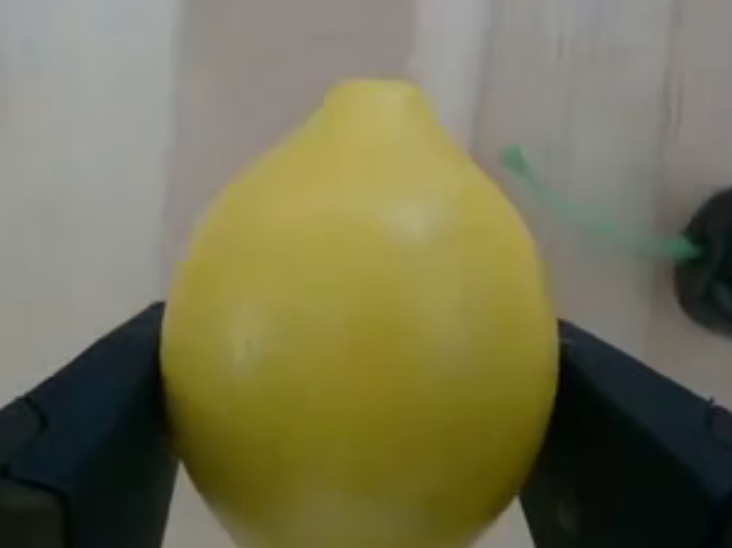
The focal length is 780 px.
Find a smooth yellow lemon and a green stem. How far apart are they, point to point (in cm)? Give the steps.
Smooth yellow lemon: at (361, 372), depth: about 7.1 cm
Green stem: at (600, 225), depth: about 14.3 cm
Gap across the image: about 5.3 cm
Depth gap = 14.3 - 7.1 = 7.2 cm
Straight-line distance = sqrt(gap across the image^2 + depth gap^2) = sqrt(5.3^2 + 7.2^2) = 8.9 cm
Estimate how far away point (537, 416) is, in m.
0.08
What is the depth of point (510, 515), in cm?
14.6
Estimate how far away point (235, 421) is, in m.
0.07
